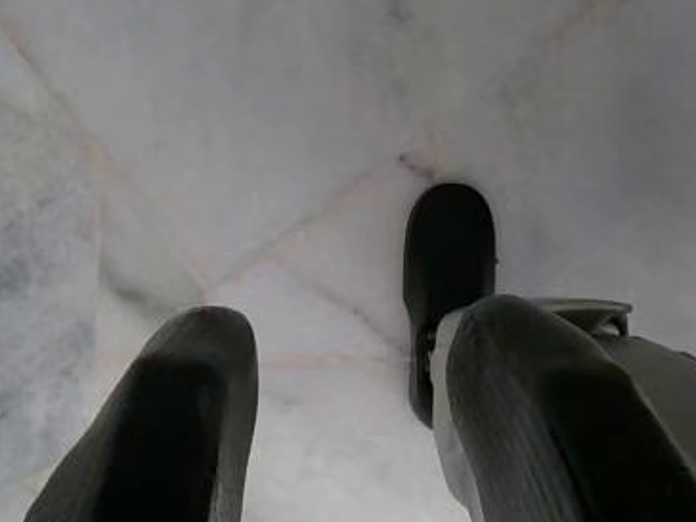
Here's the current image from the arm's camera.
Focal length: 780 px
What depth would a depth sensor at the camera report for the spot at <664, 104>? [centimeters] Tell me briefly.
Somewhere near 63.8 centimeters.

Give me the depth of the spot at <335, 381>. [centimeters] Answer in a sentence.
That's 66.5 centimeters.

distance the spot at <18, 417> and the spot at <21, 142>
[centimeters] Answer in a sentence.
I get 24.6 centimeters.

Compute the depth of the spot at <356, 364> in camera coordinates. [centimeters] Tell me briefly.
Depth: 66.3 centimeters.

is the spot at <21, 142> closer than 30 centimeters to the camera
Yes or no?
No.

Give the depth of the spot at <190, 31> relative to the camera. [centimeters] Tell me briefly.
Approximately 64.3 centimeters.

